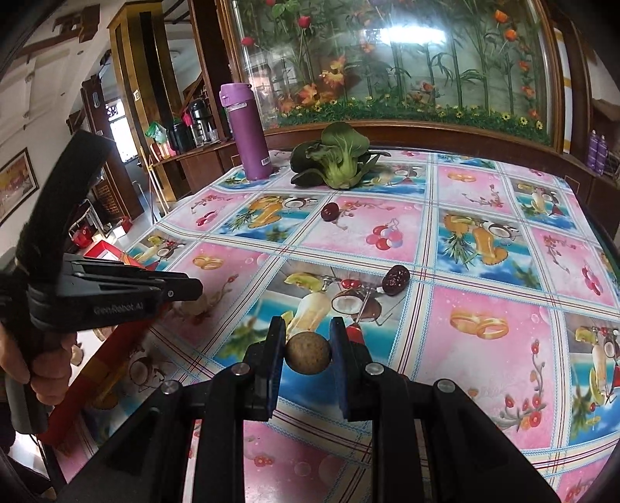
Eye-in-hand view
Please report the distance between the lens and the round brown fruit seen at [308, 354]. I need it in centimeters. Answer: 10.9 cm
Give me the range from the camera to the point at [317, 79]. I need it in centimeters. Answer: 98.5 cm
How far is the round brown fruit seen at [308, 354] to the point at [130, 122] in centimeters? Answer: 253.9 cm
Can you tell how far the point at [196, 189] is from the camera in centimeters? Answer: 158.3 cm
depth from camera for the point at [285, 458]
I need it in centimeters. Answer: 10.4 cm
